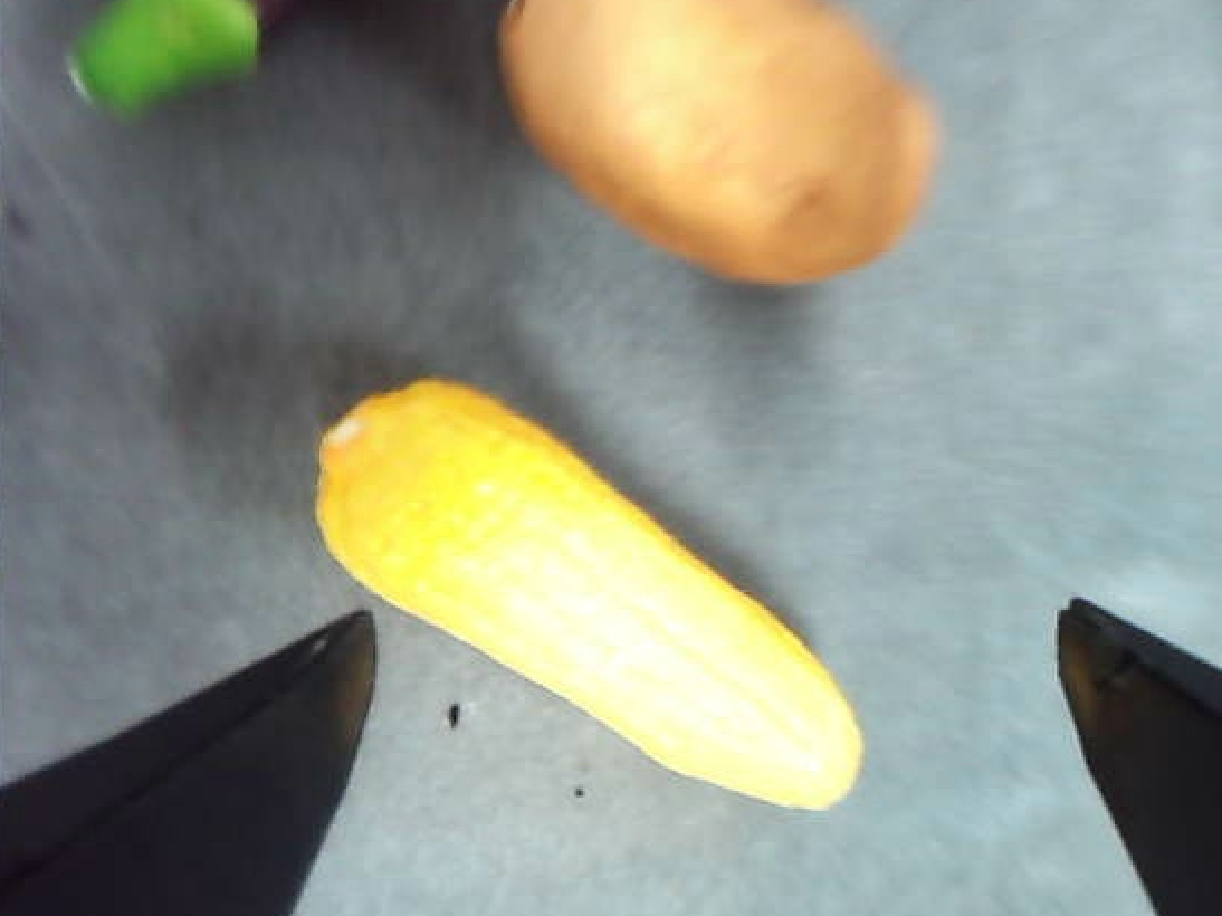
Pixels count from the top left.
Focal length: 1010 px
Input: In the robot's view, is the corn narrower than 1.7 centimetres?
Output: No
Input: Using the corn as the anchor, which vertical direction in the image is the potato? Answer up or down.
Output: Up
